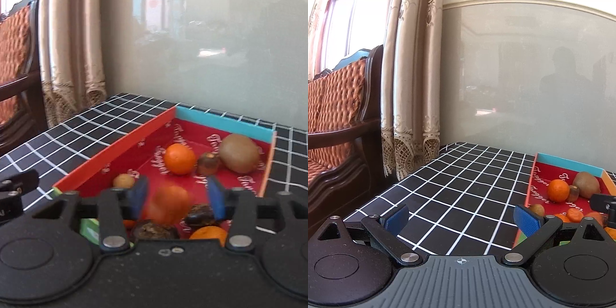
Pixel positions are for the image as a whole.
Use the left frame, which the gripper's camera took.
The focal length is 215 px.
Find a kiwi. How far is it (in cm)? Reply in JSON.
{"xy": [239, 154], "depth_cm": 27.6}
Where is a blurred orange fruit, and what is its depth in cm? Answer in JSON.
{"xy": [170, 207], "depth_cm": 19.8}
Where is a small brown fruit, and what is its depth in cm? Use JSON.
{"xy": [208, 163], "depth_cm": 28.1}
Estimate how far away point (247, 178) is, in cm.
28.5
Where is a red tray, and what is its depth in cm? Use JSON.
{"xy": [114, 161], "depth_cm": 25.0}
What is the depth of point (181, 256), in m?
0.052
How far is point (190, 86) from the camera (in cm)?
56.5
